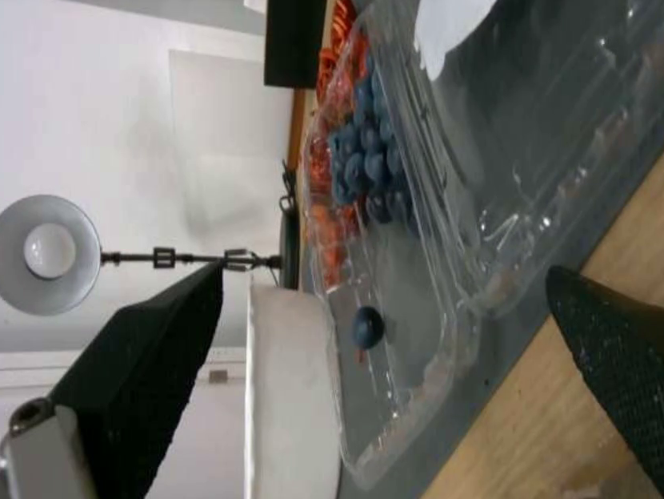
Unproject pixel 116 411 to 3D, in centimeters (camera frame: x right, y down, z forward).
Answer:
(-3.9, 2.2, 7.2)

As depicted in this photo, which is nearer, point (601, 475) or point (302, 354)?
point (601, 475)

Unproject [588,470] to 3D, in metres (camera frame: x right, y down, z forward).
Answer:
(0.078, 0.050, 0.113)

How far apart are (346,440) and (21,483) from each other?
0.332m

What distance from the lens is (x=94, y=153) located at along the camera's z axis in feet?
2.605

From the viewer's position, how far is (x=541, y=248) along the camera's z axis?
0.427 ft

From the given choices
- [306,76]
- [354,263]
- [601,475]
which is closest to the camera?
[601,475]

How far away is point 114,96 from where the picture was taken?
739 mm

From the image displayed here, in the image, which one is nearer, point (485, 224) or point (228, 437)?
point (485, 224)

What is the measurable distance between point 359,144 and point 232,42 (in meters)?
0.528

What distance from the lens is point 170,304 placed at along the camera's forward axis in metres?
0.094

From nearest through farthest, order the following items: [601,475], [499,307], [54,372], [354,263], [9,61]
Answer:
[601,475] < [499,307] < [354,263] < [9,61] < [54,372]

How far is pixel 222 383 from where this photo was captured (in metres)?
0.991

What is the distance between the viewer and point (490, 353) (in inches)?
6.15

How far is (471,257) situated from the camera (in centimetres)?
16.8

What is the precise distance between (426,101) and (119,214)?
2.800ft

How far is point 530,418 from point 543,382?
0.48 inches

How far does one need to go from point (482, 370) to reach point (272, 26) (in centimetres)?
48.8

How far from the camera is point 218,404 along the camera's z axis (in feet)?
3.177

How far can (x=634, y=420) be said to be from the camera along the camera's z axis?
0.081 meters

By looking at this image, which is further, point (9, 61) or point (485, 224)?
point (9, 61)

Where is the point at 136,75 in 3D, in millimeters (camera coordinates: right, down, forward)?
(-352, -235, 722)

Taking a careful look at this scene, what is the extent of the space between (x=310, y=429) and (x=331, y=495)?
6.3cm
